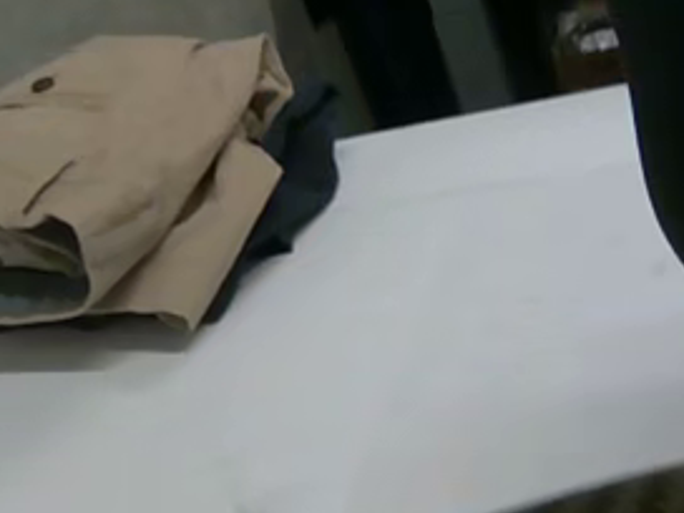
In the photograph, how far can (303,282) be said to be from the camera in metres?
0.561

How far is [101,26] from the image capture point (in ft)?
3.973

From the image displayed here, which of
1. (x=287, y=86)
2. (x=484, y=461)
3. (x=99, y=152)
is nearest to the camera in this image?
(x=484, y=461)

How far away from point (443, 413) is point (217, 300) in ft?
0.618

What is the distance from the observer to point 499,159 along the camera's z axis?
2.066 feet

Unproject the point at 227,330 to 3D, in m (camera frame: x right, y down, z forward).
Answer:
(-0.063, 0.040, 0.538)

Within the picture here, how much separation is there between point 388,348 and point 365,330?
0.076 feet

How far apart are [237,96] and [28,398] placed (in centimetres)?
21.4

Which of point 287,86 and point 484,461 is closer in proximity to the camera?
point 484,461

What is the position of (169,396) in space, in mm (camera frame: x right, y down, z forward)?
(-87, 70, 493)

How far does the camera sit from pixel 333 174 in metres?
0.661

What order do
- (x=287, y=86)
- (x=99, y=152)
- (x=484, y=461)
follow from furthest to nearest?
(x=287, y=86) > (x=99, y=152) > (x=484, y=461)

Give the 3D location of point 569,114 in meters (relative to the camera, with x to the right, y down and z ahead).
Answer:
(0.144, -0.093, 0.660)

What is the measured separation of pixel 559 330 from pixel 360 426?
9.6cm

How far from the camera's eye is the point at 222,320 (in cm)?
54.9

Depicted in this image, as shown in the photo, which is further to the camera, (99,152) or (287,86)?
(287,86)

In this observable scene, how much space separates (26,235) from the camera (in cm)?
52.1

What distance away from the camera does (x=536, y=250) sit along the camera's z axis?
20.31 inches

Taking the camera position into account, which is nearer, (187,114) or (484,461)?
(484,461)

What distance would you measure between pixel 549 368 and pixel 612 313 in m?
0.043

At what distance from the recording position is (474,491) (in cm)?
37.4

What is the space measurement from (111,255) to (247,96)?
14.6cm

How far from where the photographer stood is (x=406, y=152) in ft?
2.269
